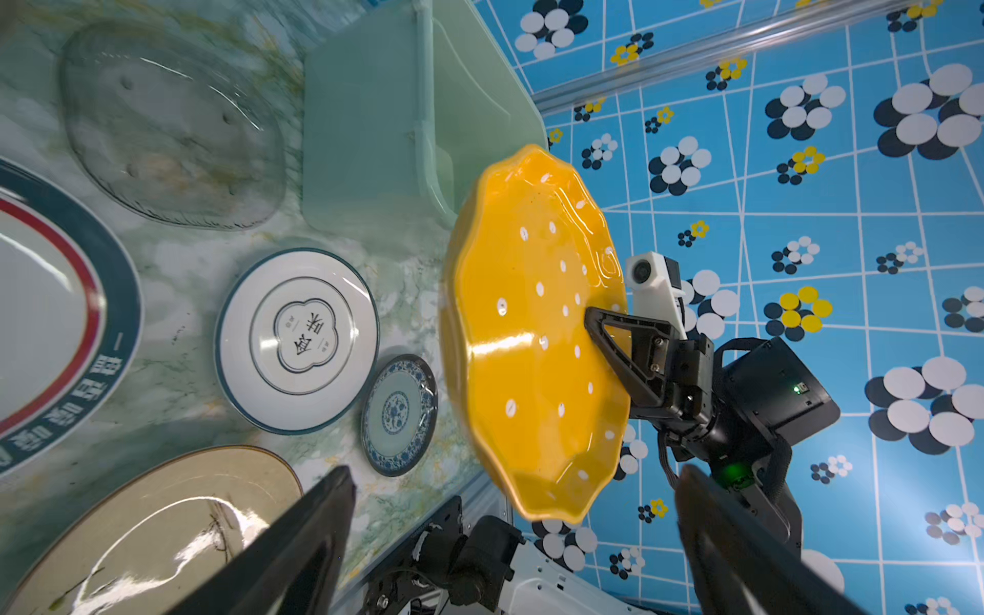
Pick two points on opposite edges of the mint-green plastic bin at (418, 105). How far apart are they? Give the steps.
True size: about 32.2 cm
Edge pixels: (303, 193), (510, 67)
Size in pixels = sqrt((510 - 303)^2 + (193 - 67)^2) = 242 px
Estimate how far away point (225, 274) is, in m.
0.32
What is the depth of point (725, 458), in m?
0.31
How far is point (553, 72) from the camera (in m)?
0.77
